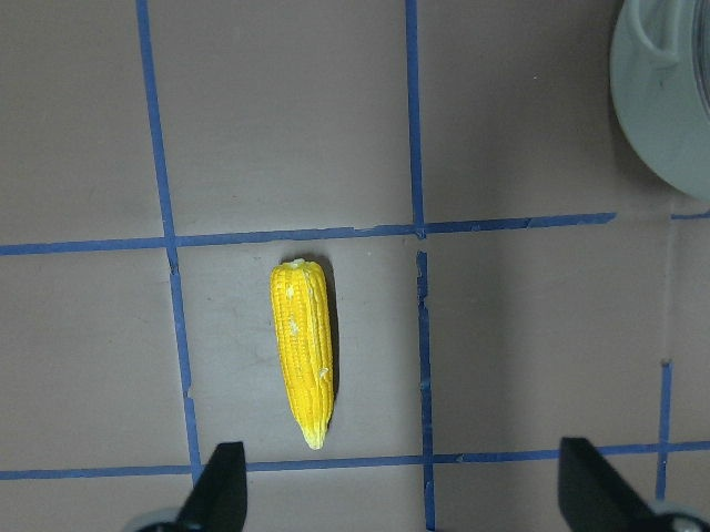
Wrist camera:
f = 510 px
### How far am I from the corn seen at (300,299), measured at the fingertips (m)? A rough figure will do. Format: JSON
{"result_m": 0.30}

